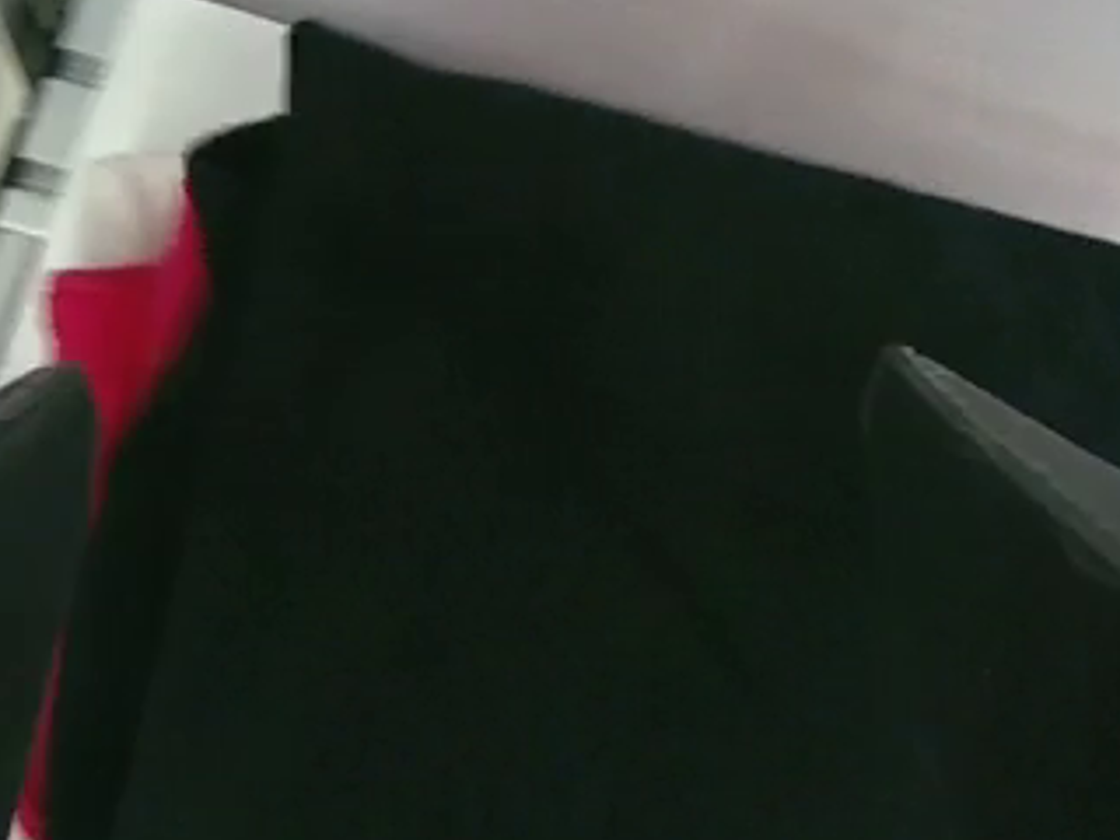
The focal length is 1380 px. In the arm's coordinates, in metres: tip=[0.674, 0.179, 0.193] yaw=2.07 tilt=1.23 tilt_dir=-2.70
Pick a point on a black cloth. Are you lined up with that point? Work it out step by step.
Black cloth: pixel (491, 729)
Where the gripper would land if lowered vertically: (382, 528)
Gap right in the picture ≈ 0.021 m
Gap up in the picture ≈ -0.034 m
Picture right, in the arm's axes = (cos(yaw), sin(yaw)) = (cos(2.07), sin(2.07)) = (-0.479, 0.878)
Picture up, in the arm's axes = (-sin(yaw), cos(yaw)) = (-0.878, -0.479)
Move = gap right × picture right + gap up × picture up = 0.021 × (-0.479, 0.878) + (-0.034) × (-0.878, -0.479) = (0.020, 0.035) m
Goal = tip + move = (0.674, 0.179) + (0.020, 0.035) = (0.694, 0.214) m
Length of the move = √(0.020² + 0.035²) = 0.040 m
Lined up (within 0.02 m)? 0.040 ≥ 0.02, so no
